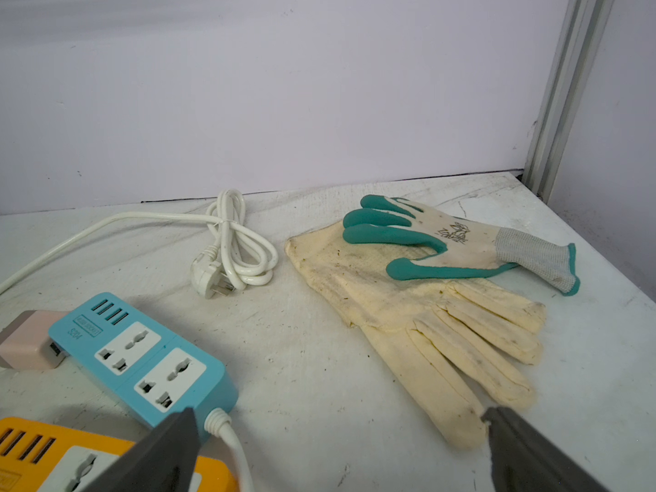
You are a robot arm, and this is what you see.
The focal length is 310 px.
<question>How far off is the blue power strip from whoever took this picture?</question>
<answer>0.220m</answer>
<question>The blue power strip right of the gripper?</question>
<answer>no</answer>
